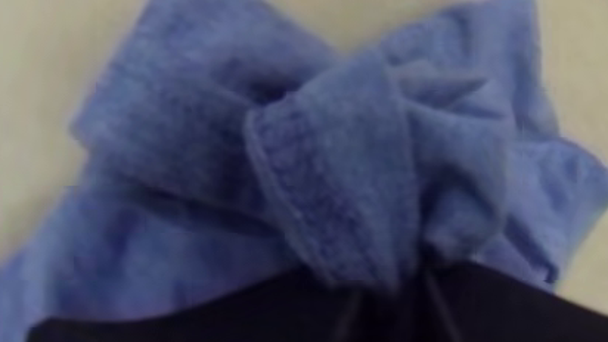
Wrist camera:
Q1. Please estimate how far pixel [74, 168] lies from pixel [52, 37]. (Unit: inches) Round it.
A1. 2 in

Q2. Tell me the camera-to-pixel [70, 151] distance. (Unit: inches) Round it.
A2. 7 in

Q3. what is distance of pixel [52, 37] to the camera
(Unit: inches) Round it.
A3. 7 in

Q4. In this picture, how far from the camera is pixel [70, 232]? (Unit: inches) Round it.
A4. 6 in

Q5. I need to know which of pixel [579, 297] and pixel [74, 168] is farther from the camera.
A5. pixel [579, 297]

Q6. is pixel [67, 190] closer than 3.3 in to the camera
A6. no

